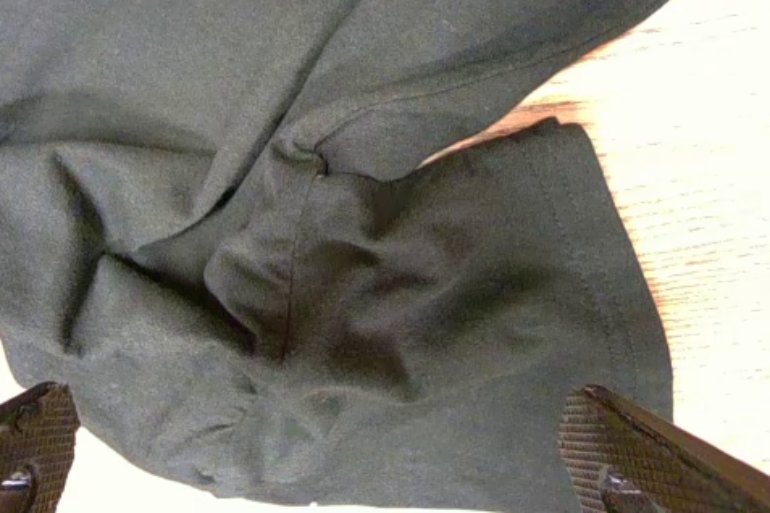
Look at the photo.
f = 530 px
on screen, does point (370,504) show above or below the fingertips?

Below

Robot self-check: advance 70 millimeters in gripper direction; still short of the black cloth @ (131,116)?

Yes

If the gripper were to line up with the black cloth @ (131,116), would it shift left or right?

Left

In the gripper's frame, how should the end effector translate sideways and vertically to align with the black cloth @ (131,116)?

72 millimeters to the left, 24 millimeters up

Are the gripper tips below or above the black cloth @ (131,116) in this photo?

Below

